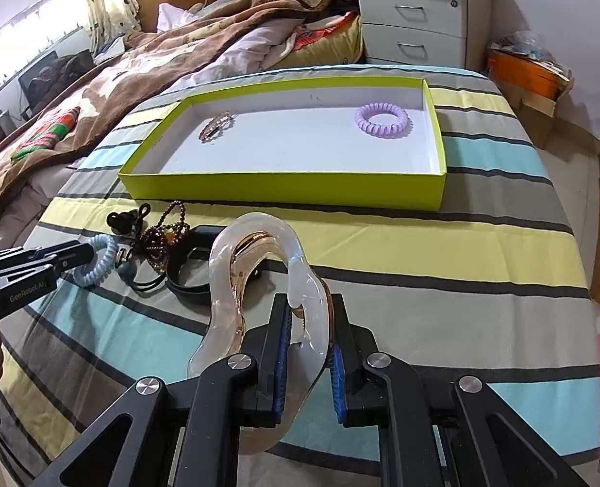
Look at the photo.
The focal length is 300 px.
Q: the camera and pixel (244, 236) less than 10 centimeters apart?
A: no
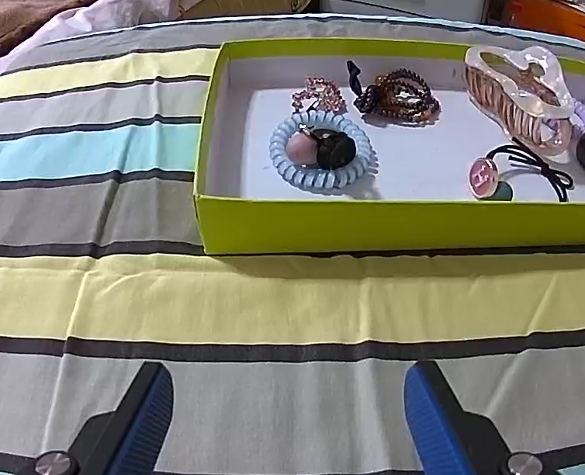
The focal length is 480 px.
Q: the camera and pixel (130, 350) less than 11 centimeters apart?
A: no
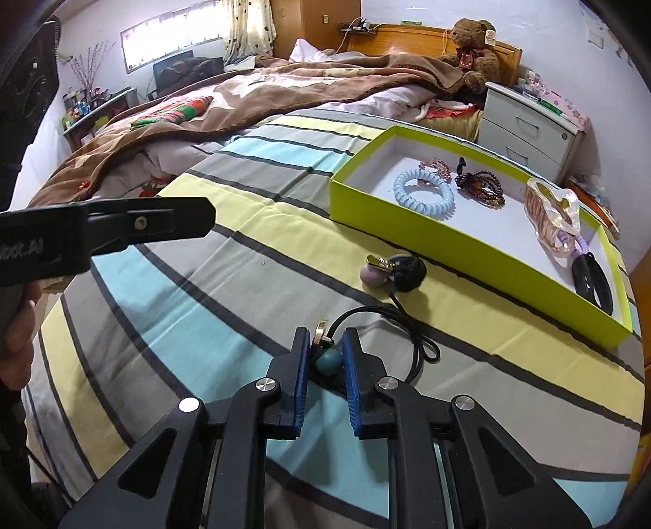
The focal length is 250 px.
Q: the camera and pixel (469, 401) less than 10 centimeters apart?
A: yes
